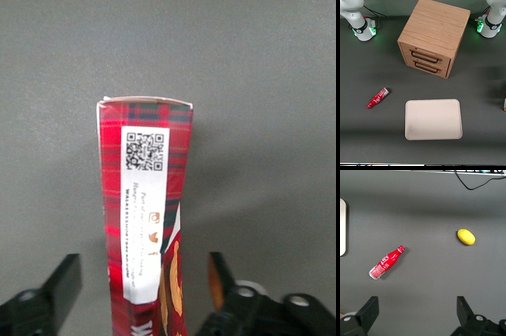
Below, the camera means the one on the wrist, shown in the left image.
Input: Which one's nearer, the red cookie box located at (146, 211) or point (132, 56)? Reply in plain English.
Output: For the red cookie box located at (146, 211) versus point (132, 56), closer to the camera is the red cookie box located at (146, 211).
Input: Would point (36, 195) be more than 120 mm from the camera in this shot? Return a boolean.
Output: true
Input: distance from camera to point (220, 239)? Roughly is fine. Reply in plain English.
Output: Point (220, 239) sits 223 mm from the camera.
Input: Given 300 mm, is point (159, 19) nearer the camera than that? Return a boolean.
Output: true
